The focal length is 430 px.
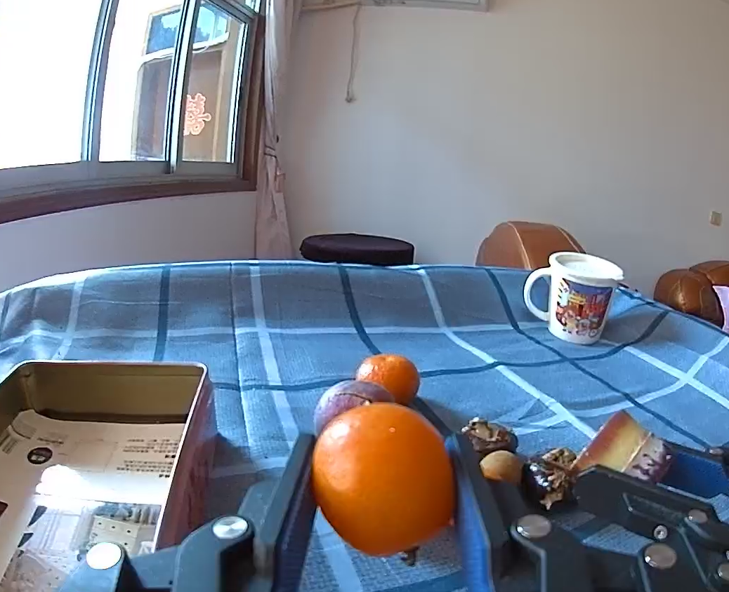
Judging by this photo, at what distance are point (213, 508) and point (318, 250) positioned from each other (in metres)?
2.023

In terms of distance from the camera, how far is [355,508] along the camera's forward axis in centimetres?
8.8

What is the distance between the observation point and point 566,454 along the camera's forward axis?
0.218m

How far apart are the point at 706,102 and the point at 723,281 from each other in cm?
124.4

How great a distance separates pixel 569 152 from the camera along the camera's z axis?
2.293 meters

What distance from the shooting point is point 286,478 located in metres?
0.092

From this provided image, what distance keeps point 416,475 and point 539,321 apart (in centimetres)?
50.9

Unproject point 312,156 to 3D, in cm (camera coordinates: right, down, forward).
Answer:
(-32.8, -88.8, 260.6)

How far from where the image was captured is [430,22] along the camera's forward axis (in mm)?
2273

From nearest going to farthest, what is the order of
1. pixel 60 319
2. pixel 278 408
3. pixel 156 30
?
pixel 278 408 < pixel 60 319 < pixel 156 30

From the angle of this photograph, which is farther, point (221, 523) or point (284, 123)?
point (284, 123)

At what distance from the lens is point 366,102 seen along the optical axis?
247.7cm

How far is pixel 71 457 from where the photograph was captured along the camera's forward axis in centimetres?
21.0

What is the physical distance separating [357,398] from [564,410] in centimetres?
18.6

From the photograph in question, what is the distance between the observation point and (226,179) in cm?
213.6

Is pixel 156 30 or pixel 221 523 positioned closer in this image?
pixel 221 523

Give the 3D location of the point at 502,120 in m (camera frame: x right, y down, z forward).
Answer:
(0.811, -1.069, 2.339)

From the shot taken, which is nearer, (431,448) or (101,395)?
(431,448)

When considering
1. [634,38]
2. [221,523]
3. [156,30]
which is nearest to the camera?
[221,523]

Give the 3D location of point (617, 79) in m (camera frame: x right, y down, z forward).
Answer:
(1.555, -1.414, 2.111)

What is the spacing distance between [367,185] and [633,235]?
171.6 centimetres

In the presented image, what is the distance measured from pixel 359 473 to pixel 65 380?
0.850 feet

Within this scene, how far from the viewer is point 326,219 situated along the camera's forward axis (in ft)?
8.801
